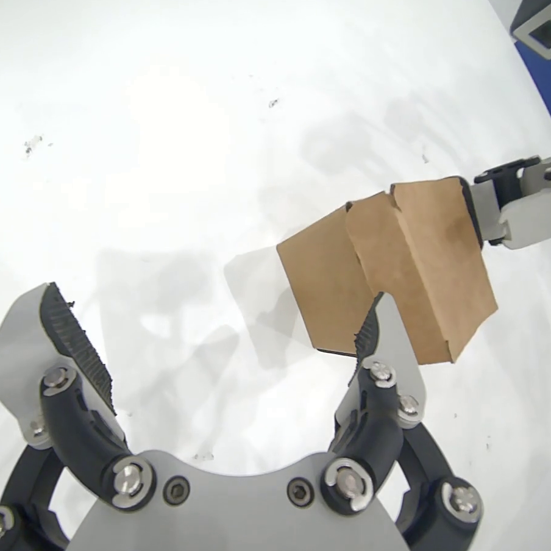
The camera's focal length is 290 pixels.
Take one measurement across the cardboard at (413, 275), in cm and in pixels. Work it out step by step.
Real size ≈ 11.1 cm
Edges: (300, 310), (480, 256)
Apparent size = √((480 − 300)² + (310 − 256)²) = 188 px
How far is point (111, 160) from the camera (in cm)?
18.6
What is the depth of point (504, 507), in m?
0.255
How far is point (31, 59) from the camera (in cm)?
17.8
